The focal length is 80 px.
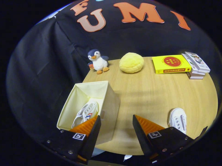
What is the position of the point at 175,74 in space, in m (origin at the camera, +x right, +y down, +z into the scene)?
(0.411, -0.067, 0.358)

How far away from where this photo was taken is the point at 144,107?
1.049 feet

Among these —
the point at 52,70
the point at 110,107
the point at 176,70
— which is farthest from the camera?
the point at 52,70

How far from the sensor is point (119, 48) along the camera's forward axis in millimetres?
652

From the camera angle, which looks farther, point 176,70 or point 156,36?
point 156,36

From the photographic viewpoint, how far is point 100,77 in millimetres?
589

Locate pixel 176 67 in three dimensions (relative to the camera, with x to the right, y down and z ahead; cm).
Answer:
(39.7, -12.1, 32.7)

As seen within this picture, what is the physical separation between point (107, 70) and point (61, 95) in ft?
2.084

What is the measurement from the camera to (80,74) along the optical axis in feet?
3.199

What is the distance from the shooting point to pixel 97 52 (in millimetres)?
515

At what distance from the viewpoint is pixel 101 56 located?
1.867 feet

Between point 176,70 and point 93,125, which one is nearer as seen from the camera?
point 93,125

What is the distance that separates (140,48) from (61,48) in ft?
2.758

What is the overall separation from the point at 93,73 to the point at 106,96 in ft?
1.524

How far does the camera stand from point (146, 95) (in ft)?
1.168

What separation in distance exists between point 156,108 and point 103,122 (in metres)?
0.249

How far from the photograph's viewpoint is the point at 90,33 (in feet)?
1.917

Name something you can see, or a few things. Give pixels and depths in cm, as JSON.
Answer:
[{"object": "plush penguin", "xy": [97, 61], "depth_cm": 56.1}, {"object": "yellow cushion", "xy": [131, 62], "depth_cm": 42.7}, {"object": "open storage box", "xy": [106, 108], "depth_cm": 23.7}, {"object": "white shoe", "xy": [85, 113], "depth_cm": 31.9}, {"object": "yellow book", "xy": [170, 64], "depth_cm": 36.2}]
